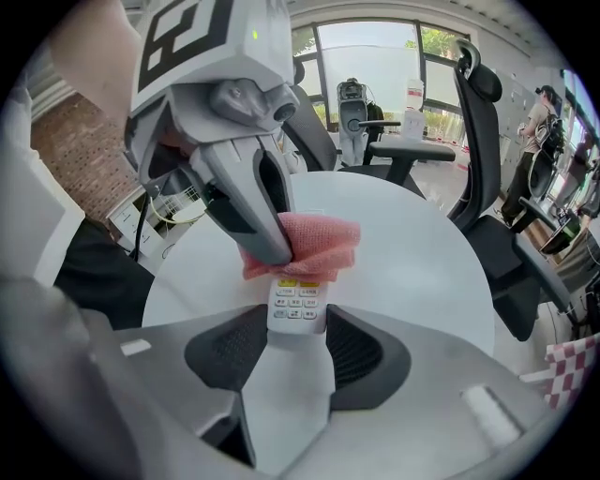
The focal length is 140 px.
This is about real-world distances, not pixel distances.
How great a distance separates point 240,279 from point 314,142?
1.829ft

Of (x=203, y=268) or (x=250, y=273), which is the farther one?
(x=203, y=268)

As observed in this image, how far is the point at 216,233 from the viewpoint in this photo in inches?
9.28

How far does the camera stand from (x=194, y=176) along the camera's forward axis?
0.271ft

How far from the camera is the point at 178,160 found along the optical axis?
7.6 centimetres

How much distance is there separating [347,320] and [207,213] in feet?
0.382

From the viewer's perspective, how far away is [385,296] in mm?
121

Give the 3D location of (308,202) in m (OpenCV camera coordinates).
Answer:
(0.020, -0.061, 0.248)

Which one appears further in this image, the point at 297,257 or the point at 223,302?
the point at 223,302

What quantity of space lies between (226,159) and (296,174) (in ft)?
0.931

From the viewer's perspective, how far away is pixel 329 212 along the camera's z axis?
0.727 feet

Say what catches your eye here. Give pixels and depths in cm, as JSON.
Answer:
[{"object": "remote control", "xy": [295, 306], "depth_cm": 9.7}]

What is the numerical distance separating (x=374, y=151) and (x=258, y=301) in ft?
1.383

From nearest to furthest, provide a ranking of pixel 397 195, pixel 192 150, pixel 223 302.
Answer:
pixel 192 150 < pixel 223 302 < pixel 397 195

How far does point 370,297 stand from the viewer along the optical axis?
0.409 ft

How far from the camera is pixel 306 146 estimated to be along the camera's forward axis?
434 mm

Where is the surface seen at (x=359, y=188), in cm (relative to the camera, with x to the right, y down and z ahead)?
(11.9, -9.2, 25.2)

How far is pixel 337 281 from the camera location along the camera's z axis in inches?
5.64
